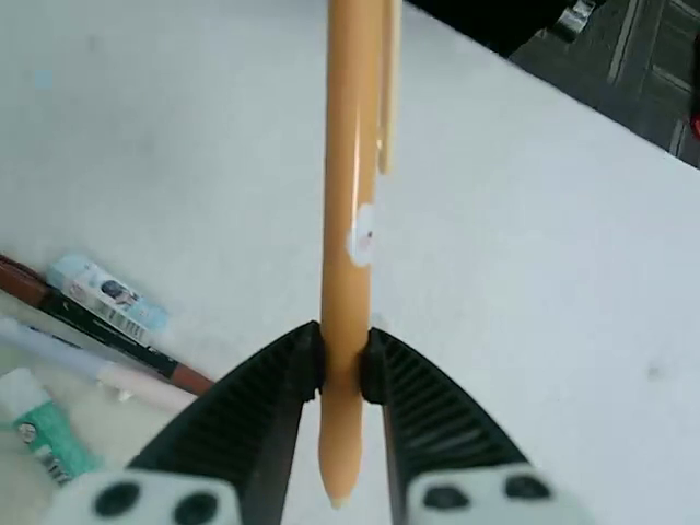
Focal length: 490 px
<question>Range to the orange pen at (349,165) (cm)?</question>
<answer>11.9 cm</answer>
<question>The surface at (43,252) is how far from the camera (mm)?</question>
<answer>259 mm</answer>
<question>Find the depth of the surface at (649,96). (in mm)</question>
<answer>1297 mm</answer>
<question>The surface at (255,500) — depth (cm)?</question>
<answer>8.2 cm</answer>
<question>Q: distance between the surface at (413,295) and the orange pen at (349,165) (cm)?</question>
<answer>19.6 cm</answer>
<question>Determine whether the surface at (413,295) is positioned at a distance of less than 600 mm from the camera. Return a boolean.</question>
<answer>true</answer>
